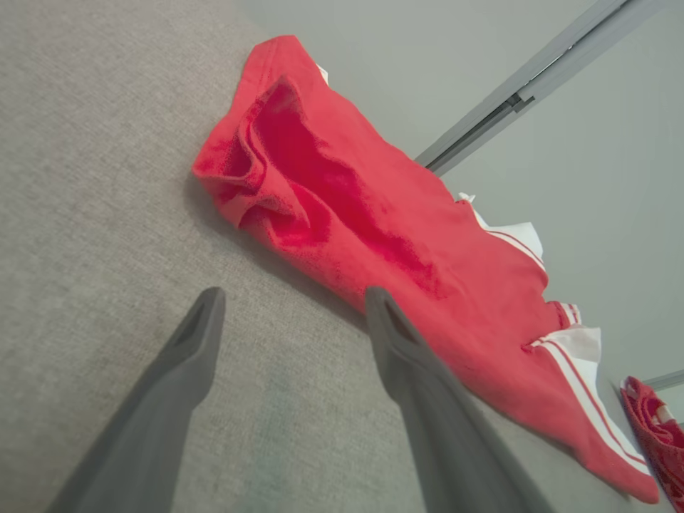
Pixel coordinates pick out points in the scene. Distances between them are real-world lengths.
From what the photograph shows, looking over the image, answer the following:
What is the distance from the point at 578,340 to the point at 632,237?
2.187 ft

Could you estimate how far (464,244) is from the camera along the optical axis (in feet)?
1.019

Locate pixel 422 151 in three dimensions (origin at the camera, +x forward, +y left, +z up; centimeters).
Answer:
(71.4, -15.5, 20.5)

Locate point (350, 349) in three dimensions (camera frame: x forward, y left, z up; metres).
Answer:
(0.161, -0.004, -0.043)

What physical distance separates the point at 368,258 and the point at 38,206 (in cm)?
12.6

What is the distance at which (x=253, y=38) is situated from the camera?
28.5 centimetres

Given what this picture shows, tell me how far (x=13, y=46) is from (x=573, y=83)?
0.741 metres

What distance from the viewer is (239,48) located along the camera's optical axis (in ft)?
0.824

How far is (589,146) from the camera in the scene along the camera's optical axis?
2.238 feet

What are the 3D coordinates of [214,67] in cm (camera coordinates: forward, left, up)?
(21.0, 7.8, 11.7)

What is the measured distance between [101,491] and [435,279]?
0.606ft

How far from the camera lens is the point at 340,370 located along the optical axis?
150 millimetres

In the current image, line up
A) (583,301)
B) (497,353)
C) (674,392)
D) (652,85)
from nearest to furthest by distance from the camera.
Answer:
(497,353), (652,85), (583,301), (674,392)

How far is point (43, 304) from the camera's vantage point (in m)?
0.087

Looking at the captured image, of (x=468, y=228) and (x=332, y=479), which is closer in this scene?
(x=332, y=479)

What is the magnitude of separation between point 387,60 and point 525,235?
14.96 inches

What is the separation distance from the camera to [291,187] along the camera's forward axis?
157 millimetres

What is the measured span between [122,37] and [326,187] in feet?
0.425

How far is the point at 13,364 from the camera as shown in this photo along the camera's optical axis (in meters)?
0.077

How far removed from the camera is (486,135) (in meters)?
0.685

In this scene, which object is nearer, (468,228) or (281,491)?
(281,491)

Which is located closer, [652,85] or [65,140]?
[65,140]

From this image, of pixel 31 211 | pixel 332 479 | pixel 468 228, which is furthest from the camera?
pixel 468 228
